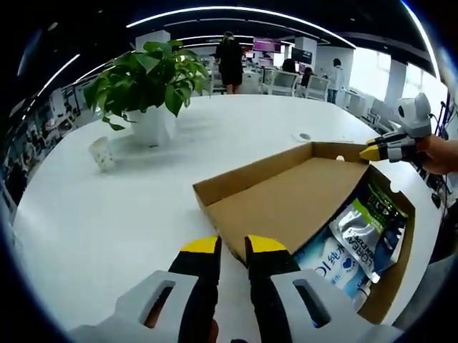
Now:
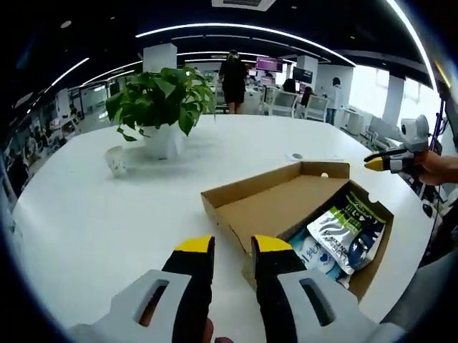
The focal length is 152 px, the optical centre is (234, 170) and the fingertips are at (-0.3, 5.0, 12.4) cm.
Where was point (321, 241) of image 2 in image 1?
[345, 243]
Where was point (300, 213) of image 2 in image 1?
[319, 207]
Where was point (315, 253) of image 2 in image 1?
[337, 258]
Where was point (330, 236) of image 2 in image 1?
[355, 237]
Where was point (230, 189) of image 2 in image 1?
[227, 178]
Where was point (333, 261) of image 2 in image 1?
[357, 267]
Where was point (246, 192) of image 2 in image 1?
[249, 181]
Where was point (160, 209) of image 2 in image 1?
[149, 206]
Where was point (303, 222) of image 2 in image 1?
[325, 220]
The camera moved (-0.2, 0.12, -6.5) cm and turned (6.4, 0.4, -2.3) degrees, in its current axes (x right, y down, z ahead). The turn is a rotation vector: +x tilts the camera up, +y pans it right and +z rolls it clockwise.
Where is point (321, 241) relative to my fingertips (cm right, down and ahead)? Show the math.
Match in image 1: (345, 243)
Lens distortion: too large to triangulate
Depth ≈ 19.1 cm
Right of the camera ≈ 13.7 cm
Down from the camera ≈ 11.2 cm
From the fingertips = (right, down, depth) − fingertips = (13.7, 11.2, 19.1) − (-0.3, 5.0, 12.4) = (14.0, 6.2, 6.7) cm
Between the fingers? no
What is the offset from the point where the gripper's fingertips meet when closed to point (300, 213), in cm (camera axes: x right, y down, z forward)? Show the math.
Match in image 1: (319, 207)
Lens distortion: too large to triangulate
Depth ≈ 20.8 cm
Right of the camera ≈ 9.9 cm
Down from the camera ≈ 6.5 cm
From the fingertips = (right, down, depth) − fingertips = (9.9, 6.5, 20.8) − (-0.3, 5.0, 12.4) = (10.2, 1.5, 8.4) cm
Between the fingers? no
